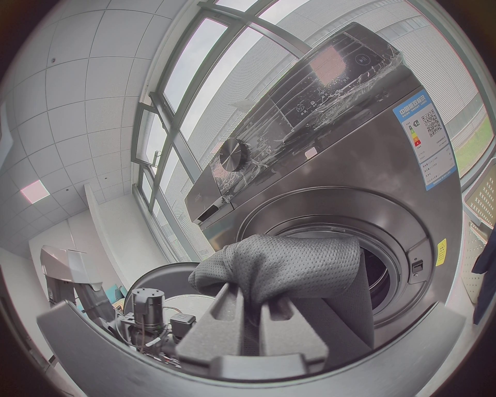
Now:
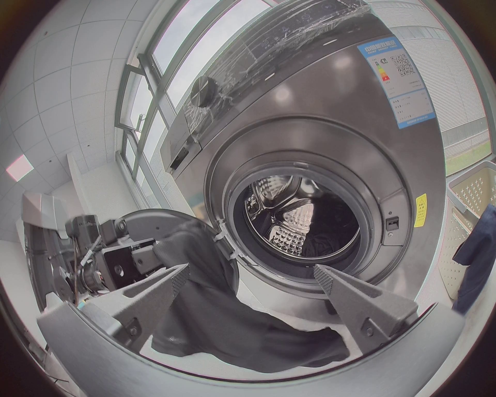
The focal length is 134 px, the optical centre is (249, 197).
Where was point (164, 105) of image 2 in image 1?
[178, 141]
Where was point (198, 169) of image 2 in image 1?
[228, 225]
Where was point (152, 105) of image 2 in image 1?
[167, 142]
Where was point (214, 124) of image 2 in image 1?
[247, 188]
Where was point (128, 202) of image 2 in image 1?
[144, 233]
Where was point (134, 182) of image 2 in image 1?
[151, 214]
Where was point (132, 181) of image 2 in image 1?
[149, 213]
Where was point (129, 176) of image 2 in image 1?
[145, 208]
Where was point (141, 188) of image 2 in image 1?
[157, 218]
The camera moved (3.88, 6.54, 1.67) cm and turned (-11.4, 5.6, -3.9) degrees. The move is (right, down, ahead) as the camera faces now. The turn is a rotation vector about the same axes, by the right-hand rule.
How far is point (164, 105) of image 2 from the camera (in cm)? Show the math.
In image 1: (178, 141)
Lens distortion: too large to triangulate
Estimated depth: about 116.7 cm
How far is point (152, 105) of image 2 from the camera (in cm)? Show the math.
In image 1: (167, 142)
Lens distortion: too large to triangulate
Estimated depth: about 132.8 cm
